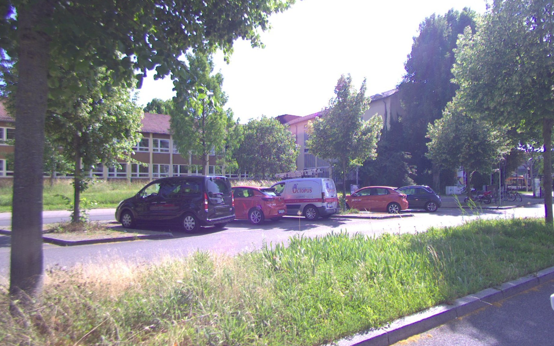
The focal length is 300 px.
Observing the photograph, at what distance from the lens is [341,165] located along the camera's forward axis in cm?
1492

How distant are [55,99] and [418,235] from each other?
21.0 ft

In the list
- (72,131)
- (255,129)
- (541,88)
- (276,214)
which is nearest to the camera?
(541,88)

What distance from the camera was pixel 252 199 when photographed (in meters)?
11.1

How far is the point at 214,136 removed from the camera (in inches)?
1043

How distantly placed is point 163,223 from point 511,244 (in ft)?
32.3

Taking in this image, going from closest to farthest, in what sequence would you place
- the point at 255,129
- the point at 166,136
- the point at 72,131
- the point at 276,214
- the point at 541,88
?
1. the point at 541,88
2. the point at 72,131
3. the point at 276,214
4. the point at 255,129
5. the point at 166,136

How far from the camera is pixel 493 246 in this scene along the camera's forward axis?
5557 mm

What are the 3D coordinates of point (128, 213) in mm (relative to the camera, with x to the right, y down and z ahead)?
(-5061, 1331, 10133)

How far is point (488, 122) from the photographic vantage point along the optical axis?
10087 mm

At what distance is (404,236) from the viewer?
21.5ft

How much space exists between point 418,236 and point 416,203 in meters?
12.2

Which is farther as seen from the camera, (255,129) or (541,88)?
(255,129)

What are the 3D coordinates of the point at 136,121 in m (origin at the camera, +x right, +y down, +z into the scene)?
(-4.86, -1.71, 10.29)

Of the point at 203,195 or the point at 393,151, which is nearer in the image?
the point at 203,195

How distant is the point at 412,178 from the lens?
3927 centimetres

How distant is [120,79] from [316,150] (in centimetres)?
1257

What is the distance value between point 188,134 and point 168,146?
20.1m

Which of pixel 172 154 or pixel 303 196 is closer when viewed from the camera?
pixel 303 196

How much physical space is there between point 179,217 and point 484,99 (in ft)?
29.6

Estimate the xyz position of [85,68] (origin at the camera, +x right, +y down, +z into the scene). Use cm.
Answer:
(-174, -90, 270)

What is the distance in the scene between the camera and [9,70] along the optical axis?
2442 millimetres

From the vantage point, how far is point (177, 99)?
3.05 m
